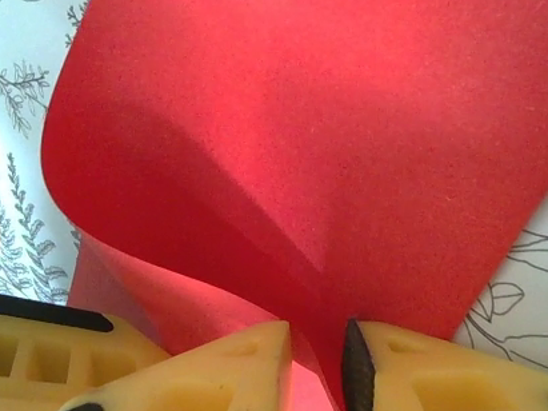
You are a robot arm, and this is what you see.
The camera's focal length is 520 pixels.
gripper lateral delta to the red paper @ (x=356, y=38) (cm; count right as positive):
0.5
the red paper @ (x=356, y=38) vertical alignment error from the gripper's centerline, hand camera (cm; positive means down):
-5.3
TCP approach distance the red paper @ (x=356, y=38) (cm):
1.0
